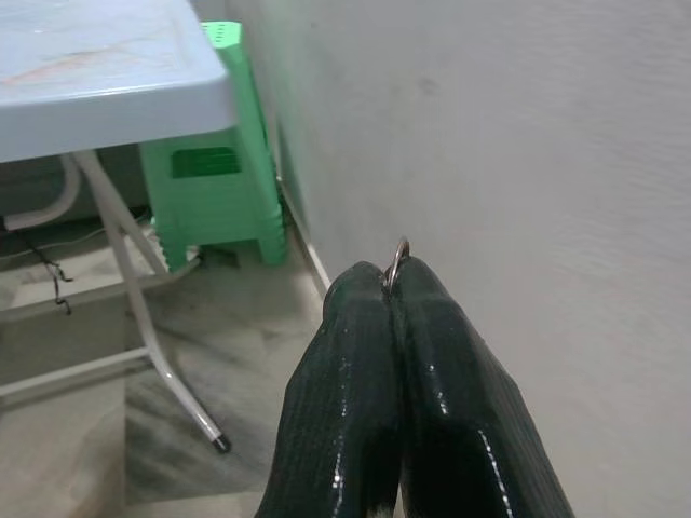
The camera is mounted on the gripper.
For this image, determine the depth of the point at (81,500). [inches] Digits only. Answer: 31.7
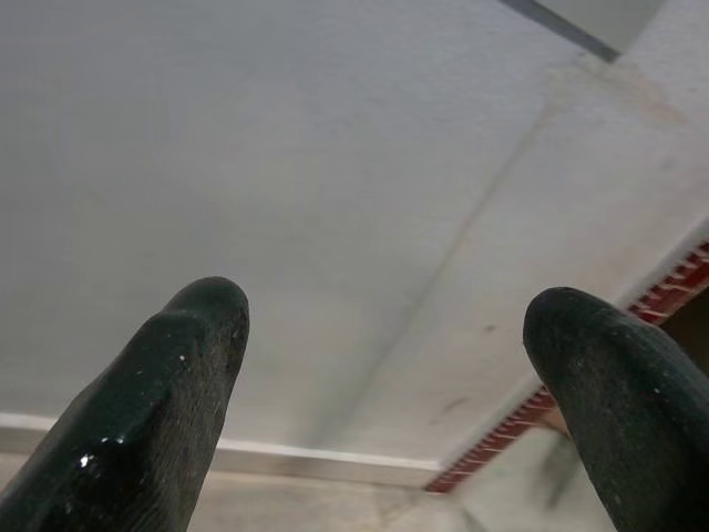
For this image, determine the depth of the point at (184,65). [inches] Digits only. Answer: 15.5
